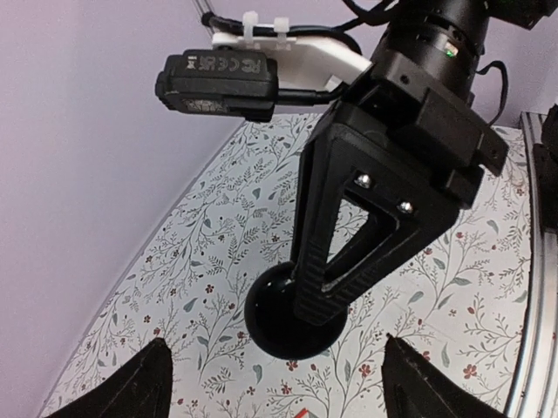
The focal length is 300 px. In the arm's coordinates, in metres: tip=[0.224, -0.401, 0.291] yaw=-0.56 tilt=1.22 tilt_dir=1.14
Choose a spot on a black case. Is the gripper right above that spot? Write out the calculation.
Black case: at (292, 318)
Going straight down, the gripper lands at: (356, 404)
Gap right in the picture: about -0.001 m
Gap up in the picture: about 0.022 m
Picture right, in the arm's axes = (cos(yaw), sin(yaw)) = (cos(-0.56), sin(-0.56)) = (0.847, -0.531)
Picture up, in the arm's axes = (-sin(yaw), cos(yaw)) = (0.531, 0.847)
Move = gap right * picture right + gap up * picture up = -0.001 * (0.847, -0.531) + 0.022 * (0.531, 0.847) = (0.011, 0.019) m
Goal = tip + move = (0.224, -0.401) + (0.011, 0.019) = (0.235, -0.382) m
Distance to move = sqrt(0.011^2 + 0.019^2) = 0.022 m
Lined up (within 0.02 m)? 0.022 >= 0.02, so no
